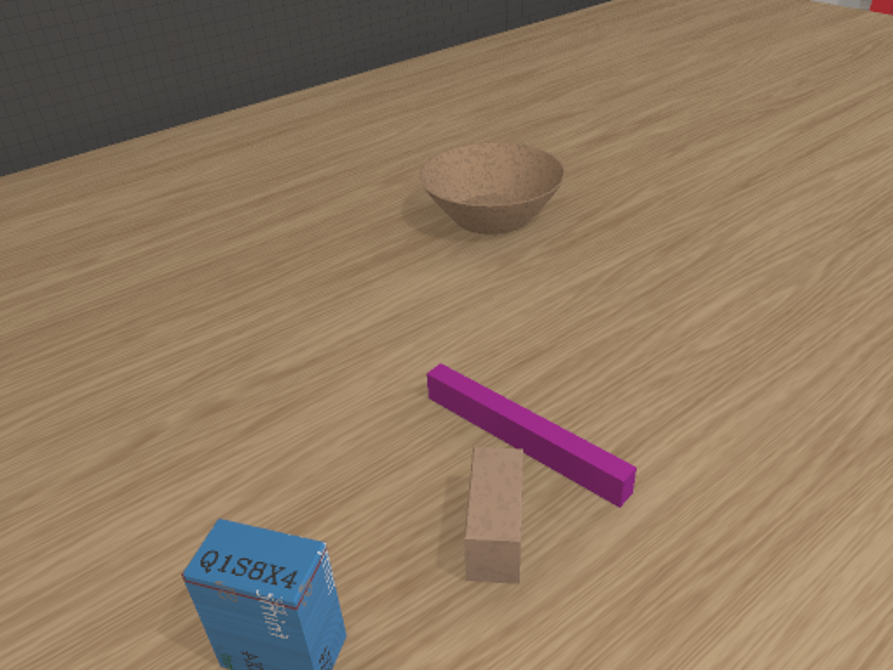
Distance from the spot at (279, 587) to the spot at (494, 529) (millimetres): 95 mm
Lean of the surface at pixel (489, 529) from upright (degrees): 88°
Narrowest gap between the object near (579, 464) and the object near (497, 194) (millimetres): 151 mm
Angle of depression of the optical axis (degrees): 37°
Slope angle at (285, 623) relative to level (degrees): 90°
